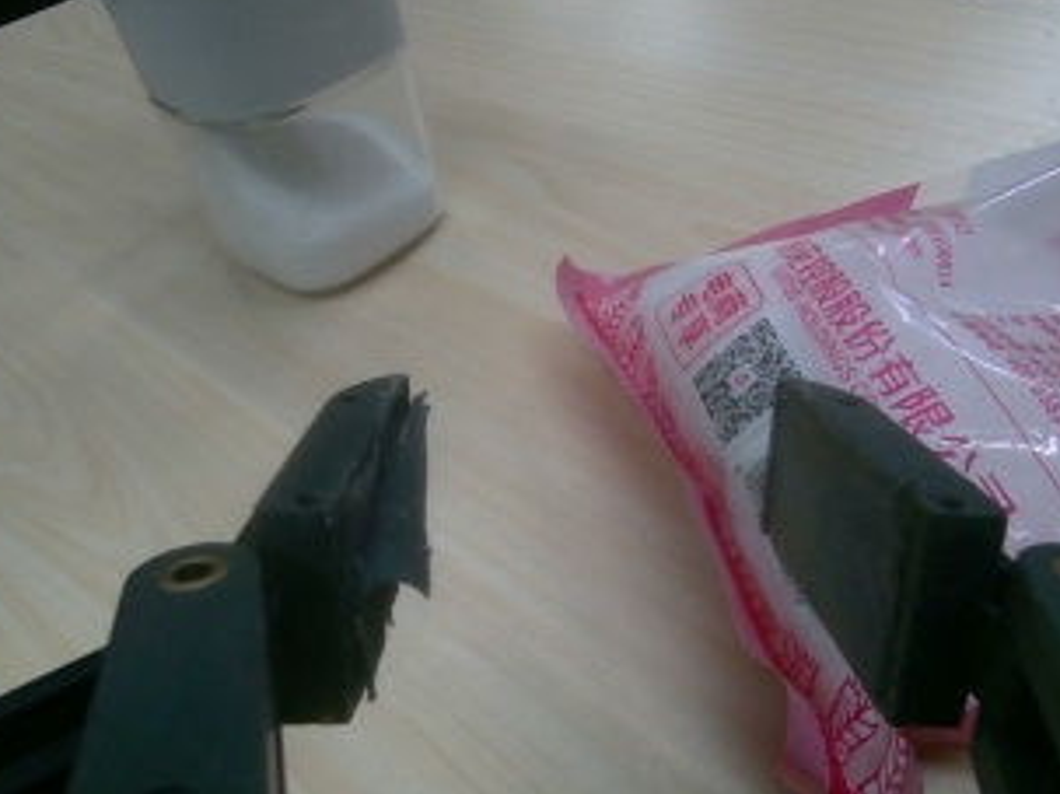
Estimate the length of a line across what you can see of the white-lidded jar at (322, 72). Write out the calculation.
Real size ≈ 7.6 cm
Endpoints: (178, 139), (401, 37)
Size in the image = √((401 - 178)² + (139 - 37)²) = 245 px
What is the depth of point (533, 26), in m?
0.41
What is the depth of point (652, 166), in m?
0.30
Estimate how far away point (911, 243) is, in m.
0.15
